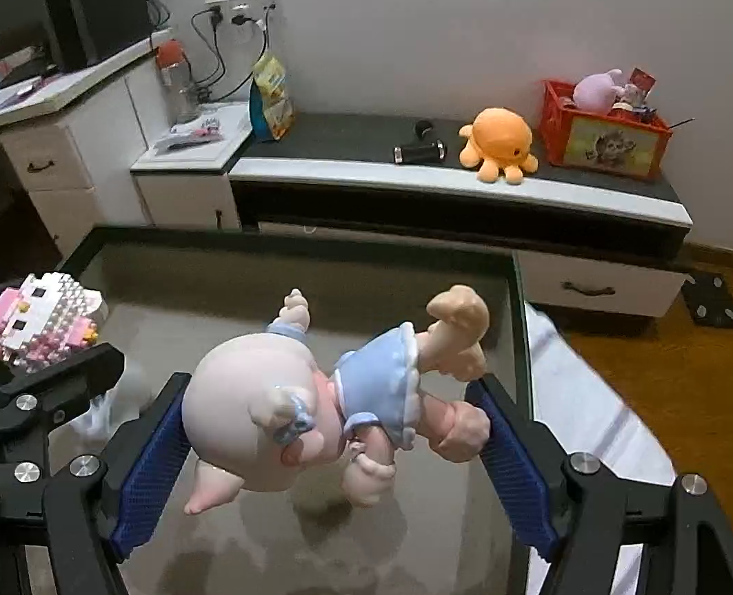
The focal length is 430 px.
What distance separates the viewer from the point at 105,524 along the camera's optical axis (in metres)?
0.057

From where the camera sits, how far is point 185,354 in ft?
0.803

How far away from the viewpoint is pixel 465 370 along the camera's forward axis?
0.342ft

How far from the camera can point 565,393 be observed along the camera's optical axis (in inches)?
8.67

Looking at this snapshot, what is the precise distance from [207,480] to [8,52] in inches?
67.93

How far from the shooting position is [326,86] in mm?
1134

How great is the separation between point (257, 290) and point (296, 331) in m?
0.161

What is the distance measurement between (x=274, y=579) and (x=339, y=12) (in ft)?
3.936

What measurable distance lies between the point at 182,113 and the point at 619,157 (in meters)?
1.237

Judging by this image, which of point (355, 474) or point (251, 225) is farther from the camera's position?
point (251, 225)

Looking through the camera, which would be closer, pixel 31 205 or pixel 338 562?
pixel 338 562

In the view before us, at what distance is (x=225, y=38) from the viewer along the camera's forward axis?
1029 millimetres

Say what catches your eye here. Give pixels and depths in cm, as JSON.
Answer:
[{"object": "pale striped counter", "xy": [567, 391], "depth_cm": 22.1}, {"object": "monitor", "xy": [9, 12], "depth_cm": 79.5}, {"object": "baby doll", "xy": [319, 405], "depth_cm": 9.1}]

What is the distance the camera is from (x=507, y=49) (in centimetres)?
96.1

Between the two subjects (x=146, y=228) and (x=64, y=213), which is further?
(x=64, y=213)

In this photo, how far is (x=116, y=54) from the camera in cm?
86.3

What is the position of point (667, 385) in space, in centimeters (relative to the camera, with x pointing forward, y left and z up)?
(95.5, -84.8, -25.9)

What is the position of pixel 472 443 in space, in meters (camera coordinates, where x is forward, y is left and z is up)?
(0.095, -0.025, -0.035)
